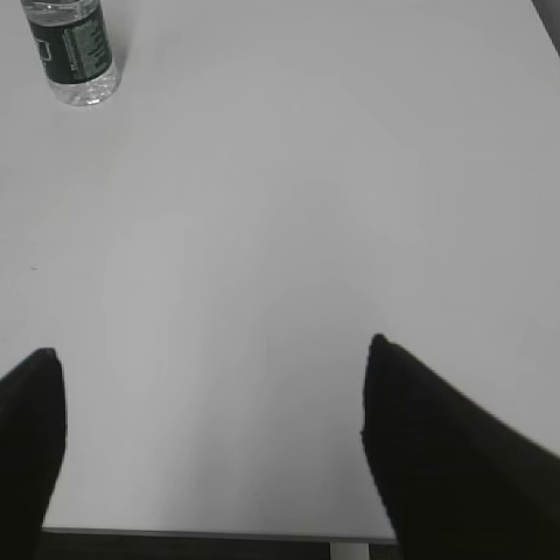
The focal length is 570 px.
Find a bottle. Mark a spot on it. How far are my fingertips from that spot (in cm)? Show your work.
Where the fingertips would meet: at (214, 378), depth ≈ 12.1 cm
Bottle: at (68, 28), depth ≈ 43.8 cm
Forward = object depth − fingertip depth = 43.8 − 12.1 = 31.7 cm
Right of the fingertips ≈ -11.4 cm
Down from the fingertips ≈ -20.1 cm
Distance = √(forward² + right² + down²) = √(31.7² + (-11.4)² + (-20.1)²) = 39.2 cm
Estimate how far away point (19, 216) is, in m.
0.429
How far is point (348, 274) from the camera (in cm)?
39.2
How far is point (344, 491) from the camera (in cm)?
31.2
